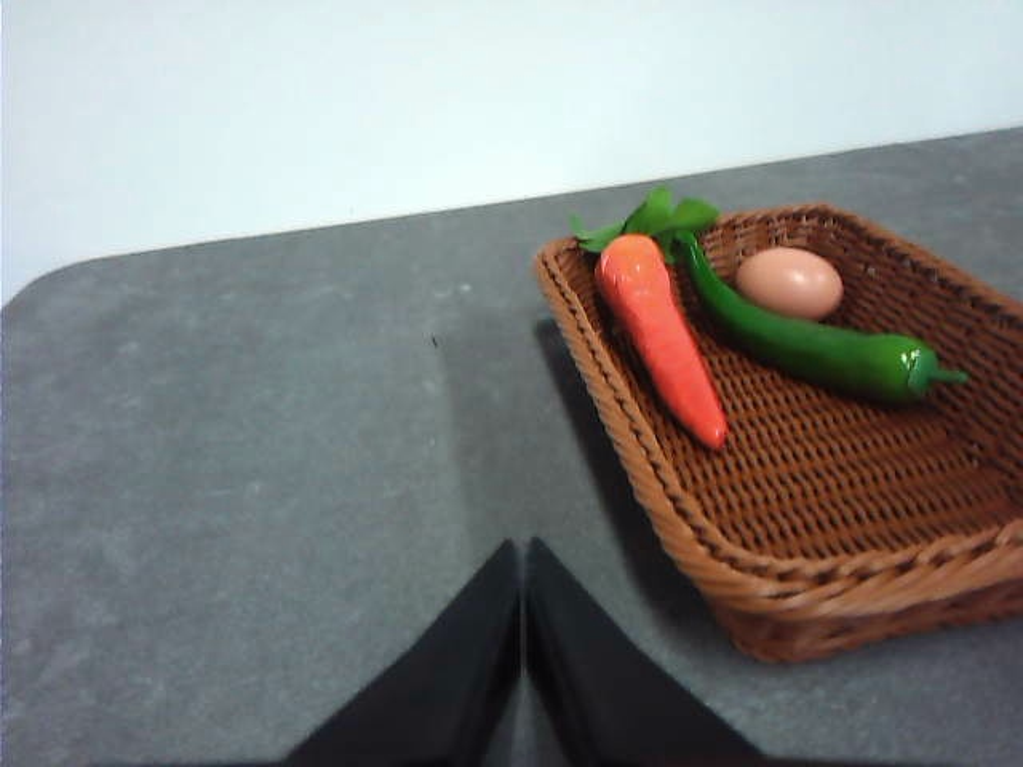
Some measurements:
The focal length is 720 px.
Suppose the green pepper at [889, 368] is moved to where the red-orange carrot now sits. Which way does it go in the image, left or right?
left
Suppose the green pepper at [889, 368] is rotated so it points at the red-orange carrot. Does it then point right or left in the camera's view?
left
